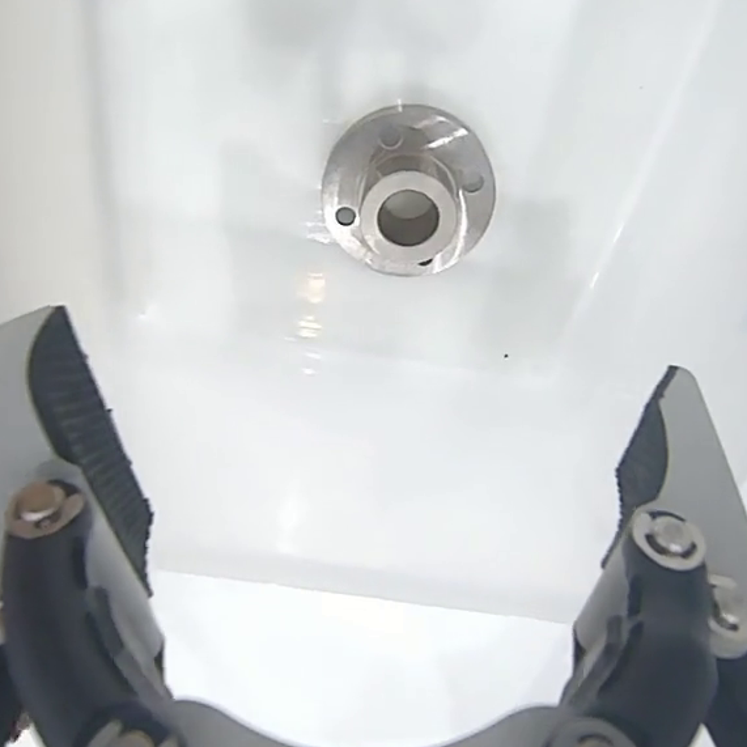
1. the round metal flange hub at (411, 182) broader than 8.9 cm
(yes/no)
no
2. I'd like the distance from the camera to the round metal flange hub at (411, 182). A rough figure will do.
About 18 cm from the camera.
